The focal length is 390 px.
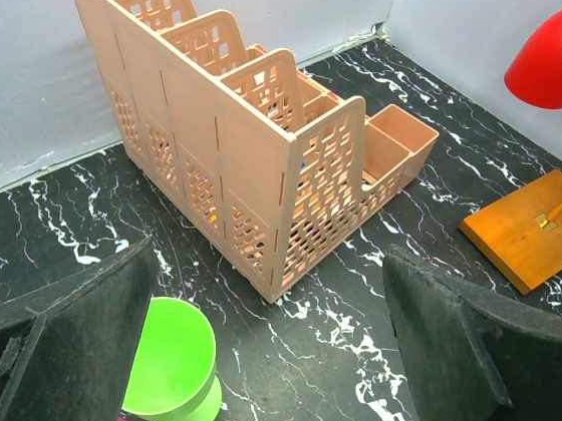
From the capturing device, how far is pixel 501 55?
695 millimetres

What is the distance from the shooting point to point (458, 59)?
76.7 centimetres

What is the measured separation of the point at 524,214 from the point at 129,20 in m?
0.553

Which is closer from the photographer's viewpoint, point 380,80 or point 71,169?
point 71,169

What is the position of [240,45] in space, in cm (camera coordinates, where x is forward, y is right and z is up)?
(39.2, -4.1, 16.6)

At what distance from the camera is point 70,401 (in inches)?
3.45

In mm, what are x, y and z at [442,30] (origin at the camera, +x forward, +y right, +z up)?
(774, 318, 356)

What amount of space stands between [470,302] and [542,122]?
2.445ft

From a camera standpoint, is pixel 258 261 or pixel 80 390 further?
pixel 258 261

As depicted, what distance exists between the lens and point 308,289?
19.32 inches

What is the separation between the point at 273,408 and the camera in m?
0.409

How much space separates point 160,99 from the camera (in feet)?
1.250

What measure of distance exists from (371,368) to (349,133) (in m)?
0.269

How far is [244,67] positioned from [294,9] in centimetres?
47.4

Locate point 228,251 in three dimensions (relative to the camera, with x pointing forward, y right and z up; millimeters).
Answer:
(484, -65, -50)

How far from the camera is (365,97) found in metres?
0.720

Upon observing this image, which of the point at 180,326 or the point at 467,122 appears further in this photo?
the point at 467,122

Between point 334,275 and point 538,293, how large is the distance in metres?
0.264

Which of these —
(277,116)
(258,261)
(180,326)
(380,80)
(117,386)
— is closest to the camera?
(117,386)

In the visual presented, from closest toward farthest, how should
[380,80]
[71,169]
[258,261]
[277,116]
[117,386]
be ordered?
[117,386]
[277,116]
[258,261]
[71,169]
[380,80]

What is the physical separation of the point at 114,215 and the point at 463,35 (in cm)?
69.5

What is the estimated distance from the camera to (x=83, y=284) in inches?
3.89

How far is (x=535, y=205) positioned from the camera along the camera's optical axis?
22.44 inches
